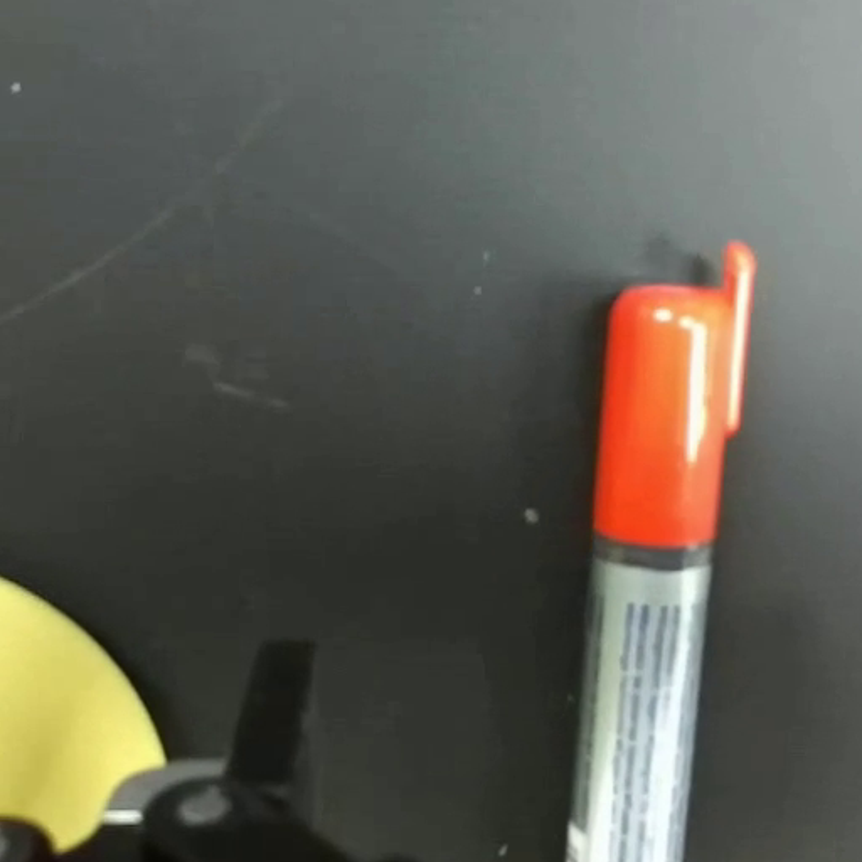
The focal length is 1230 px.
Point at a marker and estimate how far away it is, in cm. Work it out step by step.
Position in the image: (677, 325)
Edge pixels: (590, 599), (704, 611)
Size in the image = √((704 − 590)² + (611 − 599)²) = 115 px
True size ≈ 1.7 cm
Distance = focal length × true size ÷ size in the image = 1230 × 1.7 ÷ 115 = 18.2 cm
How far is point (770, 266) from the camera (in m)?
0.183
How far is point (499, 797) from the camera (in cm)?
21.0
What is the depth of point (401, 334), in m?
0.186
